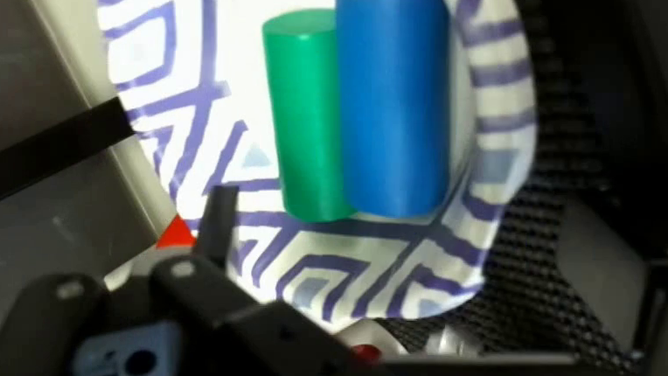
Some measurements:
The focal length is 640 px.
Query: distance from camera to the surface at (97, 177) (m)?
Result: About 0.39 metres.
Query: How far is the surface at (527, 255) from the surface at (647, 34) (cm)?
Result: About 8 centimetres.
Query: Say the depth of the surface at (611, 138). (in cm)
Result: About 15 centimetres.
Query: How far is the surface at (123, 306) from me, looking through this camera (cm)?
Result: About 11 centimetres.
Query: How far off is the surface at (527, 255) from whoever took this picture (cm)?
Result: About 20 centimetres.
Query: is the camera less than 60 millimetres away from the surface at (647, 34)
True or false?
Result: False.
